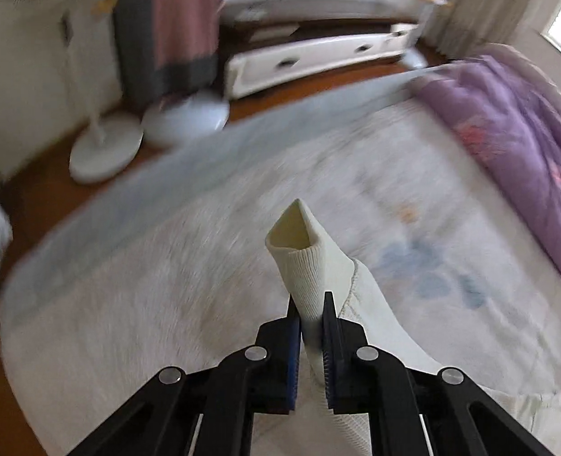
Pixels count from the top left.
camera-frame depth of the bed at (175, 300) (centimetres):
29.1
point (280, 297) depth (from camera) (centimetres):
29.5
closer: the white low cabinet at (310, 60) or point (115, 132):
point (115, 132)
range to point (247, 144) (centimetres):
40.0
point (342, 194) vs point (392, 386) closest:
point (392, 386)
